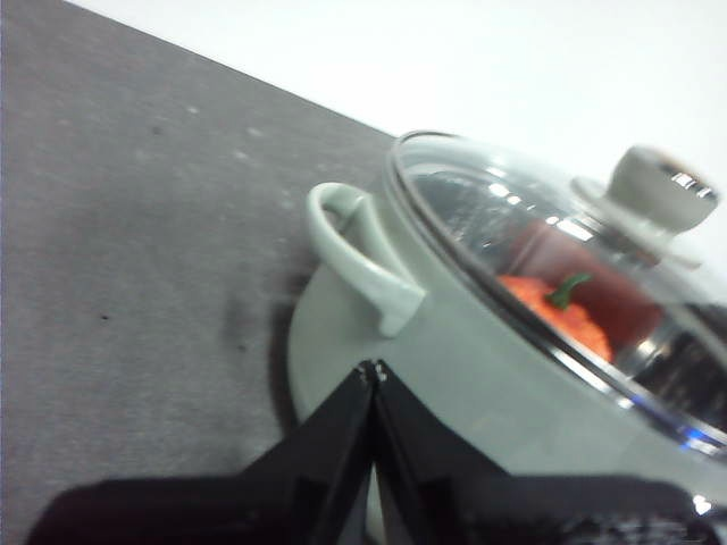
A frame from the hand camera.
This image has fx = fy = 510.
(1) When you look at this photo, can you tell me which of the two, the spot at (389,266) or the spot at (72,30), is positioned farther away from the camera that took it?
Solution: The spot at (72,30)
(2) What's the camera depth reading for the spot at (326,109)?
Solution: 745 millimetres
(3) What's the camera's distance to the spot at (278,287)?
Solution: 360 millimetres
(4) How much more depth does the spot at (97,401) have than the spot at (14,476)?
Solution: 39 millimetres
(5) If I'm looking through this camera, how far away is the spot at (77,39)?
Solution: 534 millimetres
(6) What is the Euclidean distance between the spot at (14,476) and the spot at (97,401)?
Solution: 45 millimetres
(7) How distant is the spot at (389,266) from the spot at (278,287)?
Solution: 173 millimetres
